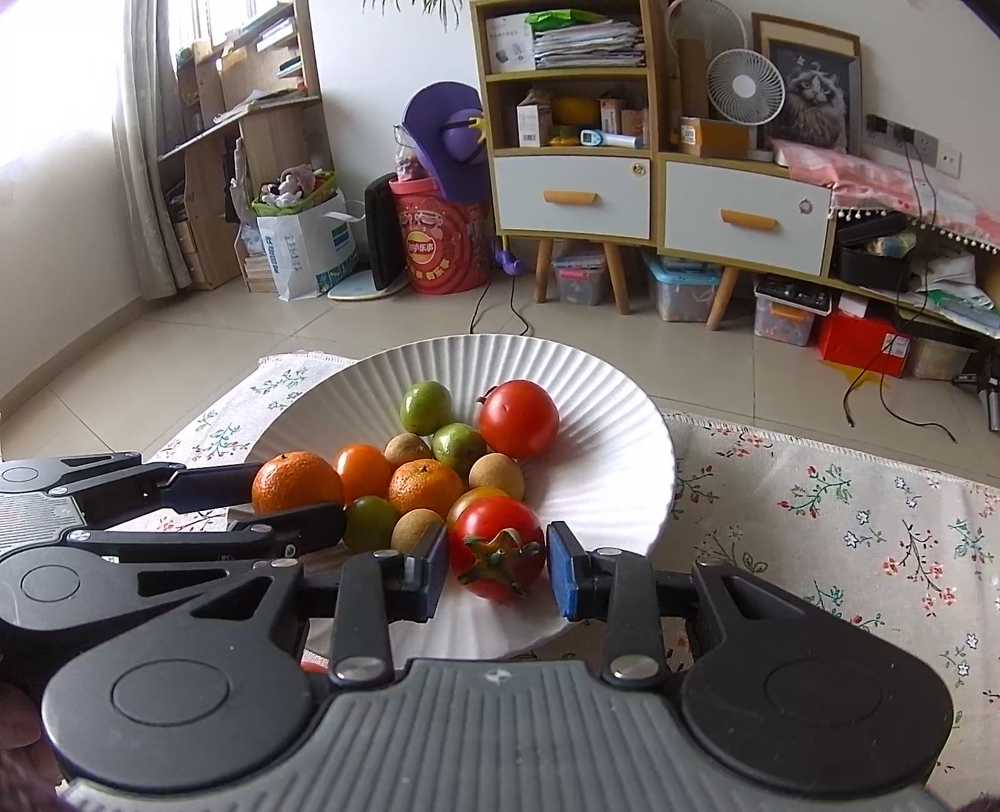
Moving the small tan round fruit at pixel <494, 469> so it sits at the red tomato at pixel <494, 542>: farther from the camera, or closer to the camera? Closer.
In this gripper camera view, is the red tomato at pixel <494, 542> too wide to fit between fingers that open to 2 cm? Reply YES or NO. YES.
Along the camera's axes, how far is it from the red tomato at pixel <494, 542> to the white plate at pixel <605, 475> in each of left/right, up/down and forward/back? Right: 4.9 cm, then up: 1.5 cm, then forward: 5.7 cm.
